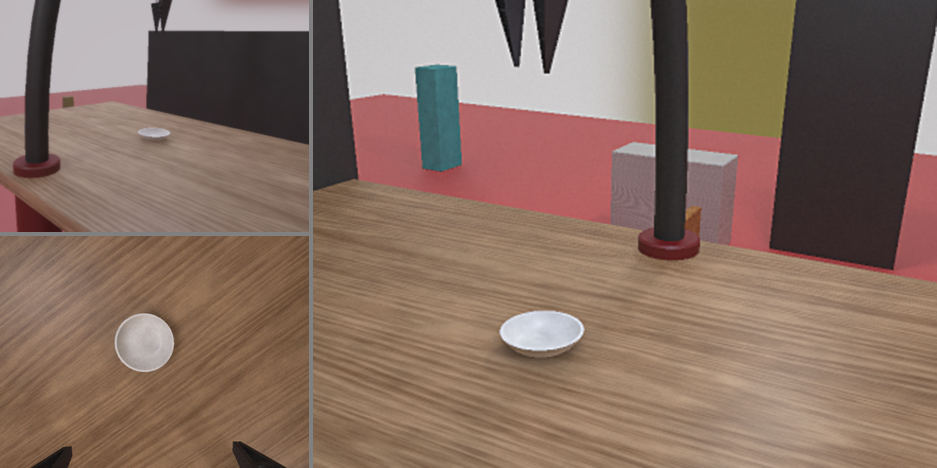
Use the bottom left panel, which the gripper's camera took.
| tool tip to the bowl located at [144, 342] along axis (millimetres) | 277 |
